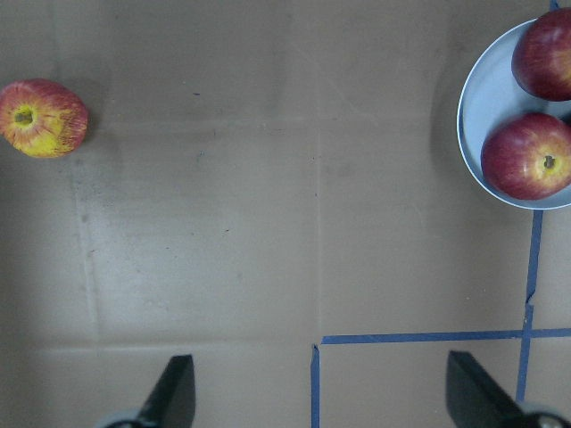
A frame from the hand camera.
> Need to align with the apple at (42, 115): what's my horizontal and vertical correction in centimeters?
22.2cm left, then 12.5cm up
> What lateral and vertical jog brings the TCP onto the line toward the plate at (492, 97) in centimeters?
18.9cm right, then 14.9cm up
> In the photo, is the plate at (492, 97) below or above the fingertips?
above
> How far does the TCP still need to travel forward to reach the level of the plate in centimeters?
roughly 25.8cm
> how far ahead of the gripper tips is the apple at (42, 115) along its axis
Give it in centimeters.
roughly 20.4cm
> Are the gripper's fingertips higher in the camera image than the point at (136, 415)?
yes
